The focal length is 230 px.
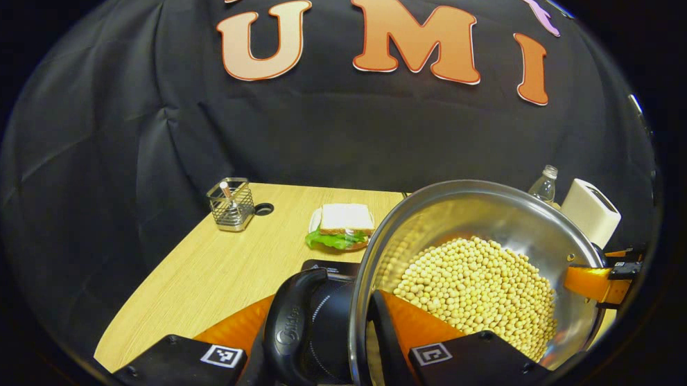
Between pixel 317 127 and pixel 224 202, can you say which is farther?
pixel 317 127

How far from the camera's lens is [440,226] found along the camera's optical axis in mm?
203

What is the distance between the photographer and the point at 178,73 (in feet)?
1.45

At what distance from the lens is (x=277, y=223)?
0.46 m

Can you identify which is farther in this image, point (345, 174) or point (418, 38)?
point (345, 174)

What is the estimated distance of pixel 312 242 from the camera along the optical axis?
15.38 inches

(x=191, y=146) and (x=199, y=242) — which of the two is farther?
(x=191, y=146)

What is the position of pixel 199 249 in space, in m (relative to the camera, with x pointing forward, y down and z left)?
(0.355, 0.129, 0.283)

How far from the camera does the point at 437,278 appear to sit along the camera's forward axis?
0.581 feet

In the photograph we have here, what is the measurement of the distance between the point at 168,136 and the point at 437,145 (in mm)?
821

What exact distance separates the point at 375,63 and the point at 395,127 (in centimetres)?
19.4

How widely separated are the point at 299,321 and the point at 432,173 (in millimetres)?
595

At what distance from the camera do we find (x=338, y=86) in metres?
0.48

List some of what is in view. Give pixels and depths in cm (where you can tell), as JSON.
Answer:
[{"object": "induction cooktop", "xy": [331, 268]}, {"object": "sandwich", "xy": [341, 226], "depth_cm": 39.5}]

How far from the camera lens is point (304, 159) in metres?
0.62

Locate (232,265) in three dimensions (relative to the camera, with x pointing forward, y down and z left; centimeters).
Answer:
(33.3, 14.8, 19.4)

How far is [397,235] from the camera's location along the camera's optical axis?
0.17 m

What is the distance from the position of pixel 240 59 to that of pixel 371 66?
1.160ft
